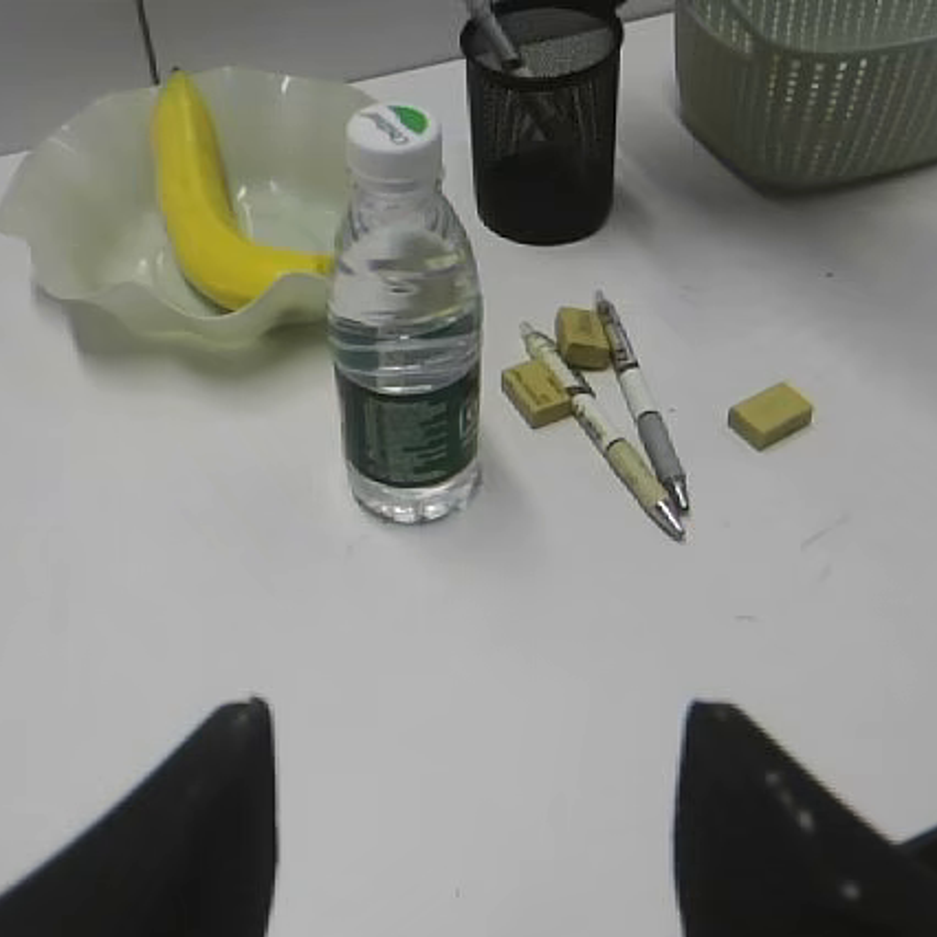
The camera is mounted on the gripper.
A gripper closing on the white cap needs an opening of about 3.0 centimeters.
